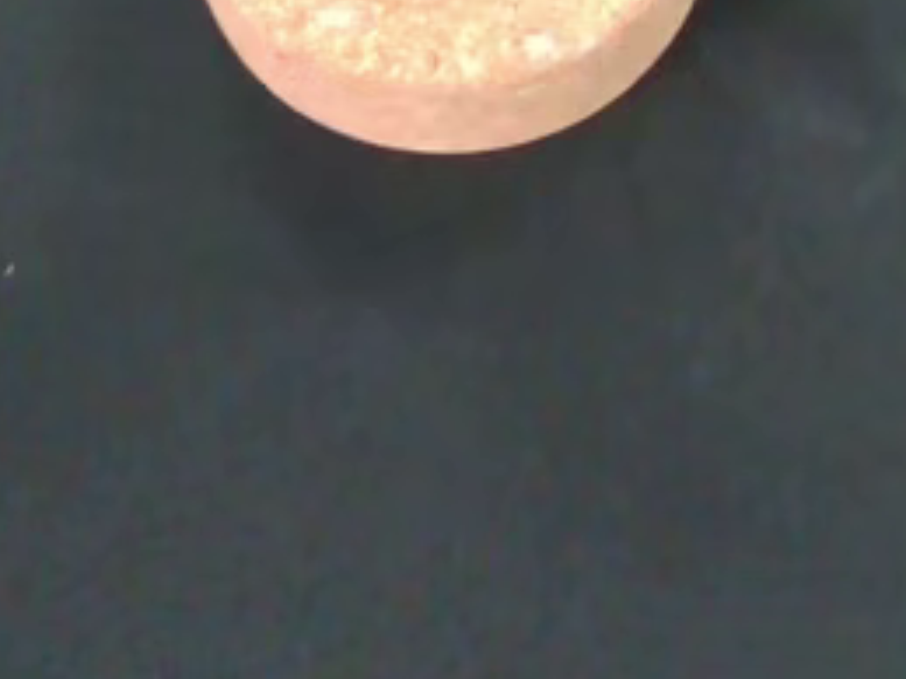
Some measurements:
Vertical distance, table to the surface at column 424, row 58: 27 mm.
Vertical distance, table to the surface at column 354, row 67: 26 mm.
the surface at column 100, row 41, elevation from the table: 0 mm.
